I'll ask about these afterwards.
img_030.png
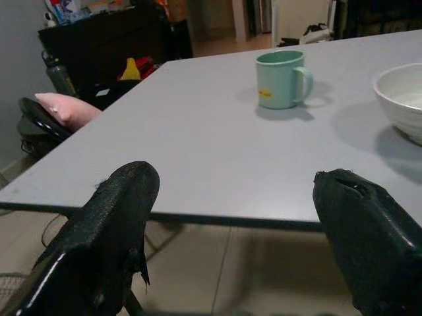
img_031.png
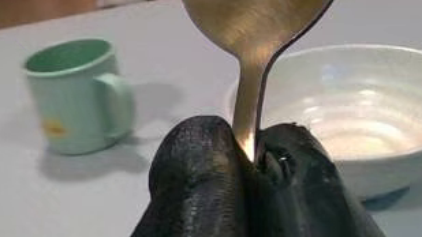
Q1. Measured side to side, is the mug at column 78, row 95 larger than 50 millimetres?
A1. Yes

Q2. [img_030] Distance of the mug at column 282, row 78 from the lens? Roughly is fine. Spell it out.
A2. Four hundred twelve millimetres

